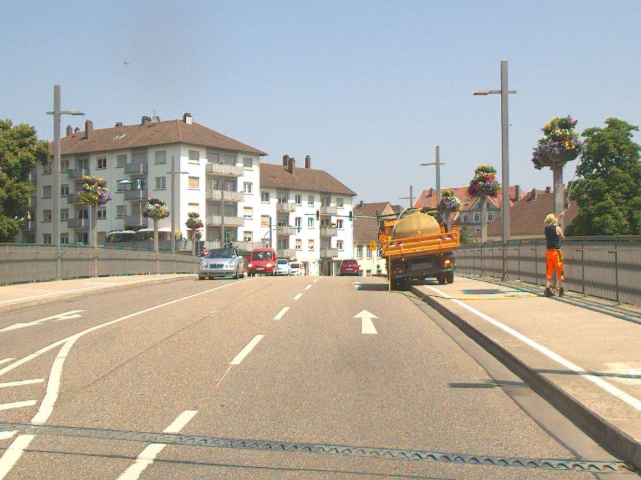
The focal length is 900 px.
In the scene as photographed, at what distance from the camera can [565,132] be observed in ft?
70.6

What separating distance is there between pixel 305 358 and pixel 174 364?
1.71 m

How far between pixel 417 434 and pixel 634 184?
69.9 meters

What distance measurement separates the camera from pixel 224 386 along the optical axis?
9.25m

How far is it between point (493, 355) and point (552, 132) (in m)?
10.9

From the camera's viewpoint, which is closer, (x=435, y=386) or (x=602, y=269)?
(x=435, y=386)

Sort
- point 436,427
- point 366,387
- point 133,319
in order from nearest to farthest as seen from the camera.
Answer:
1. point 436,427
2. point 366,387
3. point 133,319

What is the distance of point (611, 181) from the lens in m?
72.6

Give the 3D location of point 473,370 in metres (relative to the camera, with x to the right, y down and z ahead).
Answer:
(1.79, 1.46, 10.51)

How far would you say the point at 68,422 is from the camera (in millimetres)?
7323

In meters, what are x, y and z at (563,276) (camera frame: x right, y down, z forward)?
(5.57, 0.80, 20.58)

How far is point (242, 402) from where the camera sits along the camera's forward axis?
842cm

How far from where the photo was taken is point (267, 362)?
11.0 meters

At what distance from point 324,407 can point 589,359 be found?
12.2 feet

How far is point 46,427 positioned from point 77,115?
2774 cm

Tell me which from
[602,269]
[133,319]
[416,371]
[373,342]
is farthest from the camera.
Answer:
[602,269]

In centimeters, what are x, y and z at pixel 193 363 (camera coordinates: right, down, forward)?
(-154, 143, 1091)

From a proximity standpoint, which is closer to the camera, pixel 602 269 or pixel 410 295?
pixel 602 269

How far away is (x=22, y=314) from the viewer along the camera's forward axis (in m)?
19.8

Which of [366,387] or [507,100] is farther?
[507,100]

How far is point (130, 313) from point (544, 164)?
423 inches

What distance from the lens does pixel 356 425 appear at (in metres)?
7.51

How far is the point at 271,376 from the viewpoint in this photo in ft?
32.8
